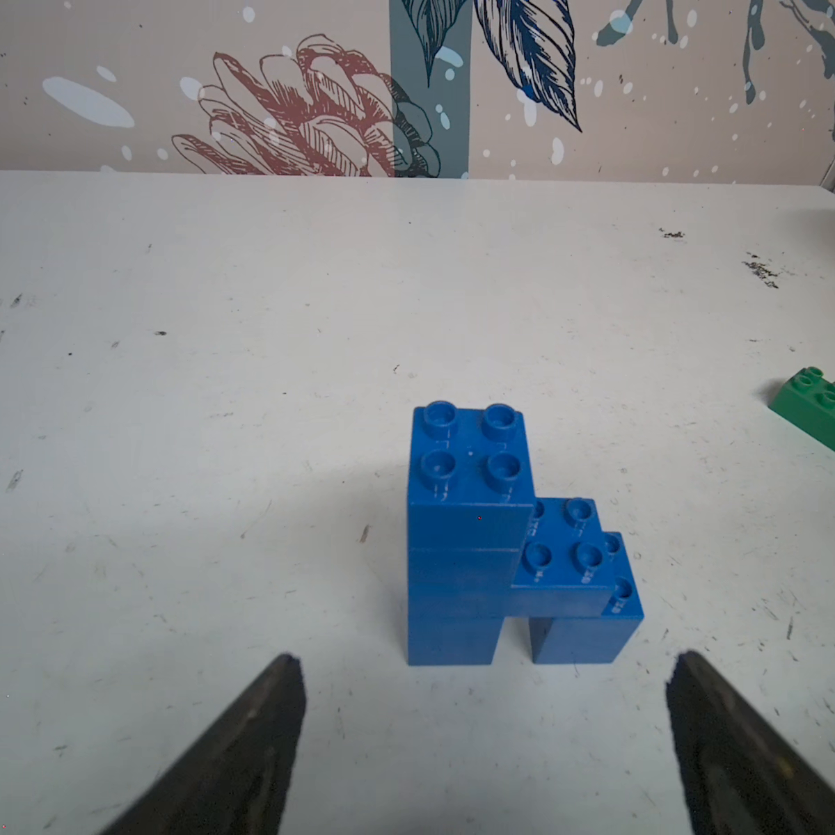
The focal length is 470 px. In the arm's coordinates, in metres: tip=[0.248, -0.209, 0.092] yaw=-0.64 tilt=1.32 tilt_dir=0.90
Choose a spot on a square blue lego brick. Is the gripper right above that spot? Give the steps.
Square blue lego brick: at (470, 476)
Going straight down, the gripper lands at: (449, 785)
Offset right in the picture: about -0.005 m (measured in the arm's xy plane; from this camera angle, the point appears right of the landing spot)
Offset up in the picture: about 0.040 m
Picture right, in the arm's axes = (cos(yaw), sin(yaw)) = (cos(-0.64), sin(-0.64)) = (0.802, -0.597)
Picture up, in the arm's axes = (-sin(yaw), cos(yaw)) = (0.597, 0.802)
Move = offset right * picture right + offset up * picture up = -0.005 * (0.802, -0.597) + 0.040 * (0.597, 0.802) = (0.020, 0.035) m
New position = tip + move = (0.248, -0.209) + (0.020, 0.035) = (0.268, -0.174) m
Length of the move = sqrt(0.020^2 + 0.035^2) = 0.040 m
Lined up (within 0.02 m)? 0.040 >= 0.02, so no
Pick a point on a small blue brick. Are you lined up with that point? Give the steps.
Small blue brick: at (442, 639)
Going straight down, the gripper lands at: (449, 785)
Offset right in the picture: about -0.006 m
Offset up in the picture: about 0.033 m
Picture right, in the arm's axes = (cos(yaw), sin(yaw)) = (cos(-0.64), sin(-0.64)) = (0.802, -0.597)
Picture up, in the arm's axes = (-sin(yaw), cos(yaw)) = (0.597, 0.802)
Move = offset right * picture right + offset up * picture up = -0.006 * (0.802, -0.597) + 0.033 * (0.597, 0.802) = (0.015, 0.030) m
New position = tip + move = (0.248, -0.209) + (0.015, 0.030) = (0.263, -0.179) m
Length of the move = sqrt(0.015^2 + 0.030^2) = 0.034 m
Lined up (within 0.02 m)? 0.034 >= 0.02, so no
